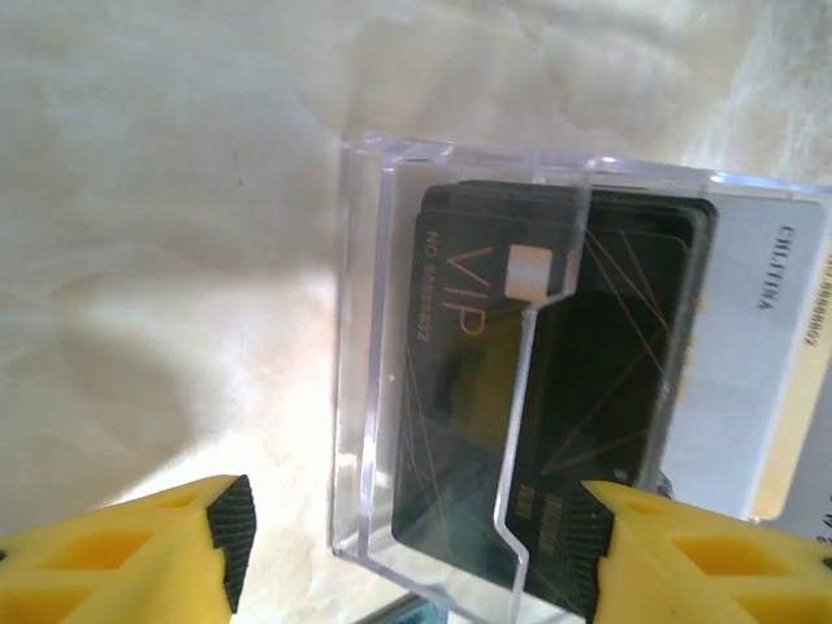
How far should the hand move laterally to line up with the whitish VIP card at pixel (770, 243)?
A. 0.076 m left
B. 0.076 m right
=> B. 0.076 m right
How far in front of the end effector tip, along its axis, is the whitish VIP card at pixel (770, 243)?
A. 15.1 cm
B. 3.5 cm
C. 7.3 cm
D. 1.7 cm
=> B. 3.5 cm
